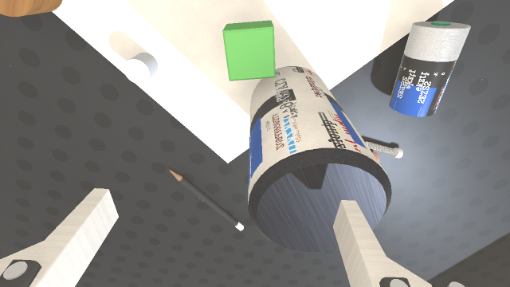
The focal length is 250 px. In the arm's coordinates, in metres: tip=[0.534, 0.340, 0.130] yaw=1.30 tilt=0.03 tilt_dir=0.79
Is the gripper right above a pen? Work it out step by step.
Pen: pixel (207, 201)
Where the gripper would land: (240, 86)
Error right in the picture ≈ -0.034 m
Error up in the picture ≈ -0.131 m
Picture right, in the arm's axes = (cos(yaw), sin(yaw)) = (cos(1.30), sin(1.30)) = (0.267, 0.964)
Picture up, in the arm's axes = (-sin(yaw), cos(yaw)) = (-0.964, 0.267)
Move = error right × picture right + error up × picture up = -0.034 × (0.267, 0.964) + (-0.131) × (-0.964, 0.267) = (0.117, -0.068) m
New position = tip + move = (0.534, 0.340) + (0.117, -0.068) = (0.651, 0.272) m
Length of the move = √(0.117² + (-0.068)²) = 0.135 m
Lined up (within 0.02 m)? 0.135 ≥ 0.02, so no
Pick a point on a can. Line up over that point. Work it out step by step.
Can: pixel (307, 163)
Where the gripper would land: (240, 86)
Error right in the picture ≈ 0.032 m
Error up in the picture ≈ 0.014 m, after correcting for the viewing angle (in raw pixels, the point is below the landing spot)
Picture right, in the arm's axes = (cos(yaw), sin(yaw)) = (cos(1.30), sin(1.30)) = (0.267, 0.964)
Picture up, in the arm's axes = (-sin(yaw), cos(yaw)) = (-0.964, 0.267)
Move = error right × picture right + error up × picture up = 0.032 × (0.267, 0.964) + 0.014 × (-0.964, 0.267) = (-0.005, 0.035) m
New position = tip + move = (0.534, 0.340) + (-0.005, 0.035) = (0.529, 0.375) m
Length of the move = √((-0.005)² + 0.035²) = 0.035 m
Lined up already (within 0.02 m)? 0.035 ≥ 0.02, so no
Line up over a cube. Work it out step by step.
Cube: pixel (249, 50)
Where the gripper would land: (240, 86)
Error right in the picture ≈ 0.008 m
Error up in the picture ≈ 0.036 m
Picture right, in the arm's axes = (cos(yaw), sin(yaw)) = (cos(1.30), sin(1.30)) = (0.267, 0.964)
Picture up, in the arm's axes = (-sin(yaw), cos(yaw)) = (-0.964, 0.267)
Move = error right × picture right + error up × picture up = 0.008 × (0.267, 0.964) + 0.036 × (-0.964, 0.267) = (-0.033, 0.017) m
New position = tip + move = (0.534, 0.340) + (-0.033, 0.017) = (0.501, 0.357) m
Length of the move = √((-0.033)² + 0.017²) = 0.037 m
Lined up already (within 0.02 m)? 0.037 ≥ 0.02, so no
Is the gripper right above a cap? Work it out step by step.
Cap: pixel (141, 68)
Where the gripper would land: (240, 86)
Error right in the picture ≈ -0.070 m
Error up in the picture ≈ 0.018 m
Picture right, in the arm's axes = (cos(yaw), sin(yaw)) = (cos(1.30), sin(1.30)) = (0.267, 0.964)
Picture up, in the arm's axes = (-sin(yaw), cos(yaw)) = (-0.964, 0.267)
Move = error right × picture right + error up × picture up = -0.070 × (0.267, 0.964) + 0.018 × (-0.964, 0.267) = (-0.036, -0.063) m
New position = tip + move = (0.534, 0.340) + (-0.036, -0.063) = (0.498, 0.277) m
Length of the move = √((-0.036)² + (-0.063)²) = 0.073 m
Lined up (within 0.02 m)? 0.073 ≥ 0.02, so no
